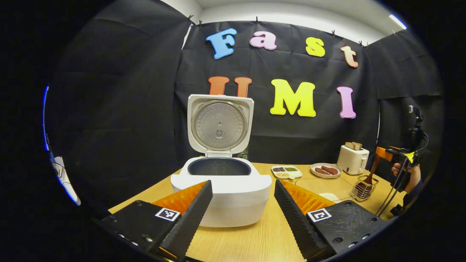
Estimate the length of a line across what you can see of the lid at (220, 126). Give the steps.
Actual span ≈ 22.1 cm
Endpoints: (187, 125), (250, 127)
Span in pixels = √((250 - 187)² + (127 - 125)²) = 63 px
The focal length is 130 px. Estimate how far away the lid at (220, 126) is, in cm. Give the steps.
Depth = focal length · actual span / span in pixels = 130 · 22.1 / 63 = 45.6 cm
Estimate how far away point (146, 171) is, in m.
0.633
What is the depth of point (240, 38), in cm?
84.8
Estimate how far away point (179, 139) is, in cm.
89.1
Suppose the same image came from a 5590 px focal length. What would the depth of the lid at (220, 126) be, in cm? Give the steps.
Depth = focal length · actual span / span in pixels = 5590 · 22.1 / 63 = 1960.9 cm
